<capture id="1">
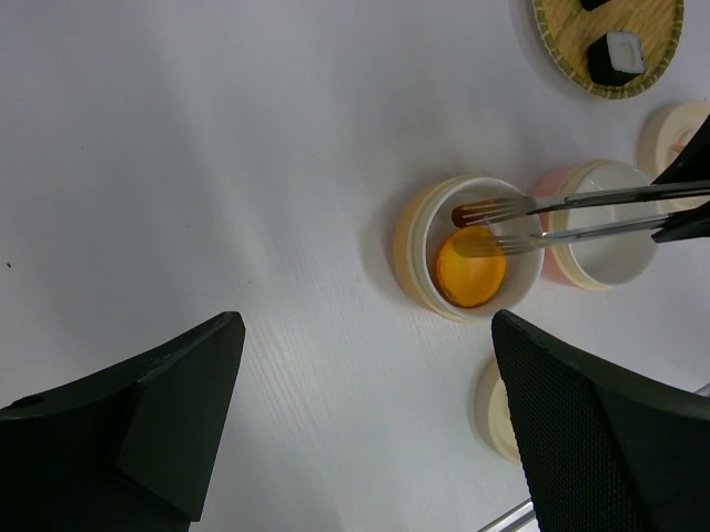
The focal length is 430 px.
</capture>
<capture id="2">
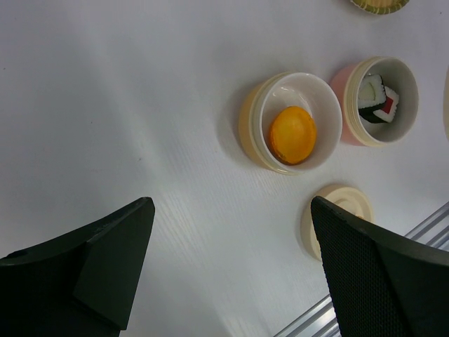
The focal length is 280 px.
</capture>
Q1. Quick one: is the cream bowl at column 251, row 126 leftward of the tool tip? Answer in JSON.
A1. {"estimate": false}

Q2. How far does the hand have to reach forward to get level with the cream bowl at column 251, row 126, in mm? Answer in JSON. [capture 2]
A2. {"estimate_mm": 141}

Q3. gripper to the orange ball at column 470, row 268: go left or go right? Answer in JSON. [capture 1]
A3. {"estimate": "right"}

